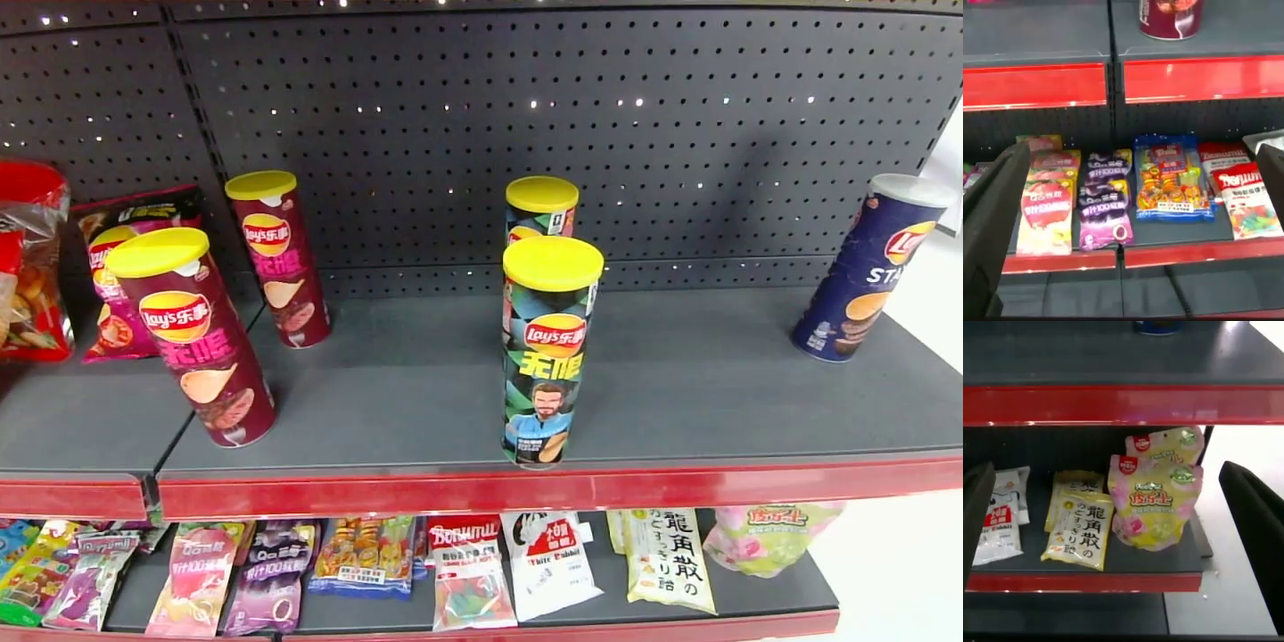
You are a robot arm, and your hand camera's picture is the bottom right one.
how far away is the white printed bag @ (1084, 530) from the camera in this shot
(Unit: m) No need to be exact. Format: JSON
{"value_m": 0.64}
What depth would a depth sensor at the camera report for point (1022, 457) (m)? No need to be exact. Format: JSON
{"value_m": 0.75}
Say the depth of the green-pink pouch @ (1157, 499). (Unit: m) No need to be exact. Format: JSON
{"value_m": 0.58}
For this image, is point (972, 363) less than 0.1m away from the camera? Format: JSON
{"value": false}
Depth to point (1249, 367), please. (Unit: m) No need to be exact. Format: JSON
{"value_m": 0.34}
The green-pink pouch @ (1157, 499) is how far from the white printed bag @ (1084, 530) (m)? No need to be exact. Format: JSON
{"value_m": 0.18}
